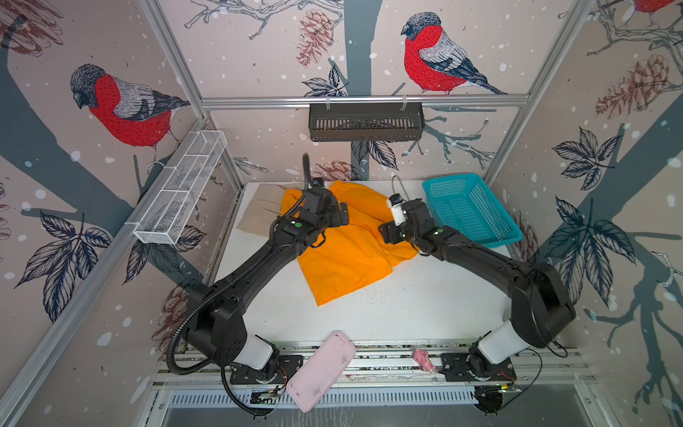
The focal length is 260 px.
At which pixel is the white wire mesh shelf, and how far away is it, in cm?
(162, 222), 70.6 cm
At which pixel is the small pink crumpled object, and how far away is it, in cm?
(423, 357), 73.2 cm
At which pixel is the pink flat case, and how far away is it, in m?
(309, 387), 0.686 m
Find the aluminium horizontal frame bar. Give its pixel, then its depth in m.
(466, 101), 0.952 m
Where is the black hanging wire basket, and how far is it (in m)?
(404, 120), 0.953 m
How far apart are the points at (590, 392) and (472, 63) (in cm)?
103.8
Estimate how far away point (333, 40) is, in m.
0.82
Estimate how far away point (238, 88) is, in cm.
92.0
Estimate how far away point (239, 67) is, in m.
0.89
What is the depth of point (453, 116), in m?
1.02
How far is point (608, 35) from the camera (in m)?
0.66
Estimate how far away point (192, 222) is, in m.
0.95
